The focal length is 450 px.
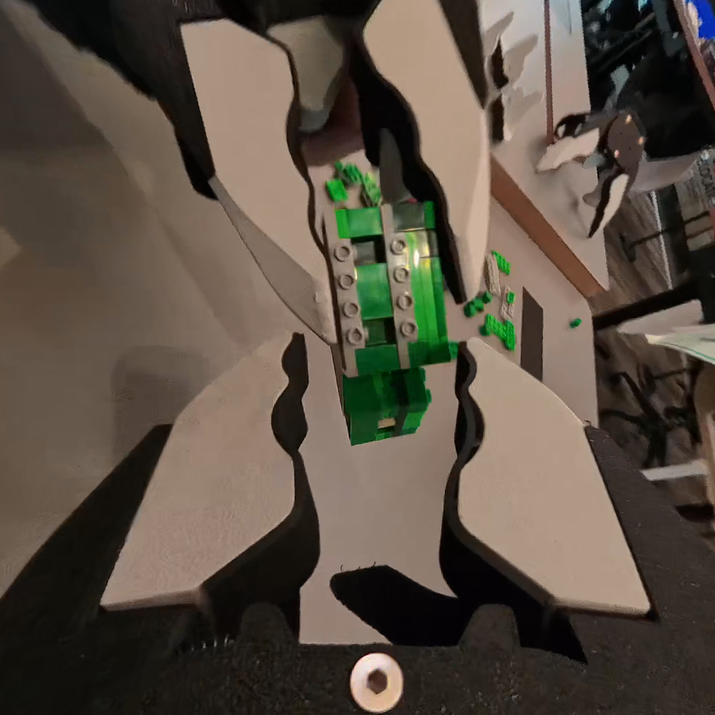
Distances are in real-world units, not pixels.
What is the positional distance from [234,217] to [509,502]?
0.101 m

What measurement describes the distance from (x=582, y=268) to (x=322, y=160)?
547 millimetres

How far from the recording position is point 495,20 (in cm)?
67.4

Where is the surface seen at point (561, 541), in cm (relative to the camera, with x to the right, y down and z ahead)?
(3.2, 2.9, 6.6)

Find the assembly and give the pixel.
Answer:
(385, 296)

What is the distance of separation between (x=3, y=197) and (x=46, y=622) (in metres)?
0.226

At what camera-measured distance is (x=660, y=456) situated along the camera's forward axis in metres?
2.267

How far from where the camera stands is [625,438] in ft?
7.856

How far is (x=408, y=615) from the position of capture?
285 mm

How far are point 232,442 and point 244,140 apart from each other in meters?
0.083

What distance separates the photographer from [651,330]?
237.8 cm

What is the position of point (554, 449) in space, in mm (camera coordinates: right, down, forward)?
(38, 18, 84)

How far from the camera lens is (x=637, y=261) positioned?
142.27 inches

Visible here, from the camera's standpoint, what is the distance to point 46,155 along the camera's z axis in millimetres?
235

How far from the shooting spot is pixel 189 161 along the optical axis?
5.65 inches
